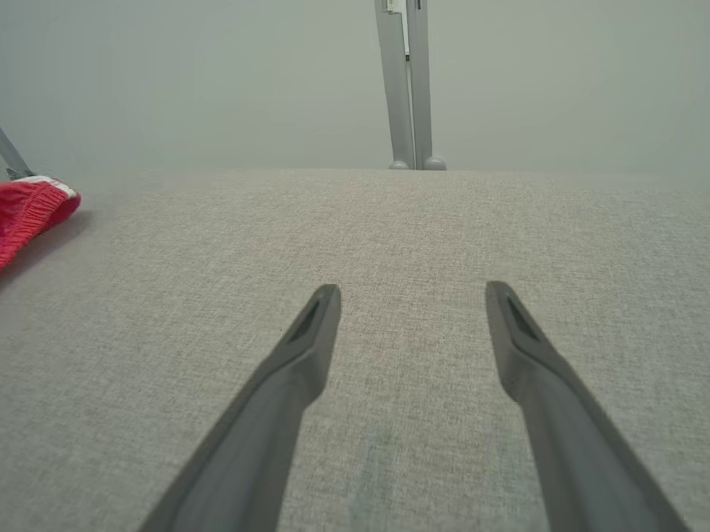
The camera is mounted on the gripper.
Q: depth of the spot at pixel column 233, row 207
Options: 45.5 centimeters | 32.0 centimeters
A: 32.0 centimeters
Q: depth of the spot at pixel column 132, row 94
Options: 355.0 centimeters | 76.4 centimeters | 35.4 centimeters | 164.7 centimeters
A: 76.4 centimeters
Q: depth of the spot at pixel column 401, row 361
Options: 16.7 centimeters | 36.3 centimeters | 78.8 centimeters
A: 16.7 centimeters
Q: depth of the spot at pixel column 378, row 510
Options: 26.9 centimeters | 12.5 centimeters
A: 12.5 centimeters
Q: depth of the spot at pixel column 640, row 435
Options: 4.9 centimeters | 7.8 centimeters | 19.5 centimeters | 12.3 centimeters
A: 12.3 centimeters
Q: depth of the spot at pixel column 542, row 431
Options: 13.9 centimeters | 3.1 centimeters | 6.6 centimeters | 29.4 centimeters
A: 6.6 centimeters
